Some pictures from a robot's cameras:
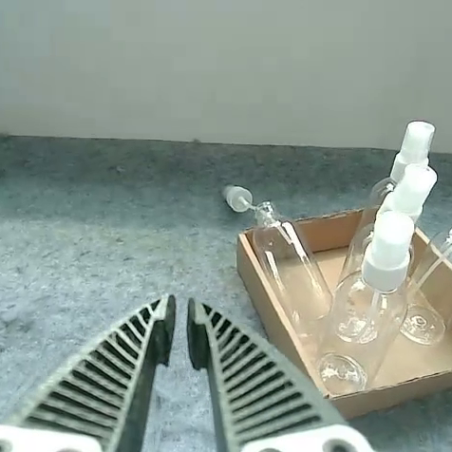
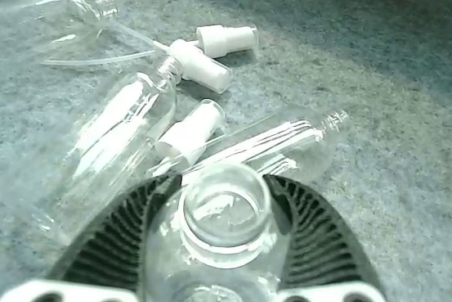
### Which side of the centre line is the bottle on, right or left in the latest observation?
Left.

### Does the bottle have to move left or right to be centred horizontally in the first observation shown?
Left.

